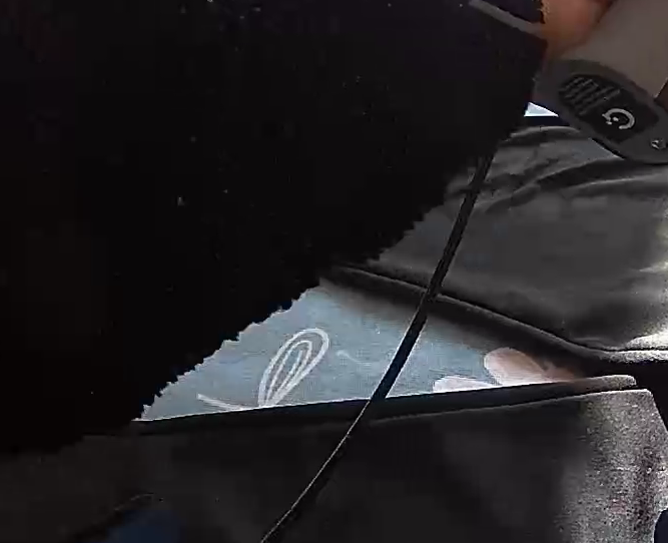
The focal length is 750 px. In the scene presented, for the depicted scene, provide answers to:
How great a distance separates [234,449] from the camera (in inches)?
11.28

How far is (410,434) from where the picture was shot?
255mm

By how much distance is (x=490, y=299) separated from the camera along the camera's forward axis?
317mm

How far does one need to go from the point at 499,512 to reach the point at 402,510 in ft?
0.107

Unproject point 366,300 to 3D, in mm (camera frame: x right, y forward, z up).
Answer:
(16, 370, -14)

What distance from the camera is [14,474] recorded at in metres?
0.338

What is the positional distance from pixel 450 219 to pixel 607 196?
0.292ft

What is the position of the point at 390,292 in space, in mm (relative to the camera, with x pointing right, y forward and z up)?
(27, 366, -10)

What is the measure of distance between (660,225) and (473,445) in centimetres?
16.7

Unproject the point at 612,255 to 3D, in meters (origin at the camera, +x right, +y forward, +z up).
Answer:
(0.128, 0.329, 0.008)

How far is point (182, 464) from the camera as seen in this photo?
0.954 ft

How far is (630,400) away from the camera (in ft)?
0.741

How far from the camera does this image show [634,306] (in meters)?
0.282

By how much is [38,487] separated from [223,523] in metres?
0.120

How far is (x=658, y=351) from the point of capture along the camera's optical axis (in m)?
0.230

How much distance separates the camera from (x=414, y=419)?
26.0 cm
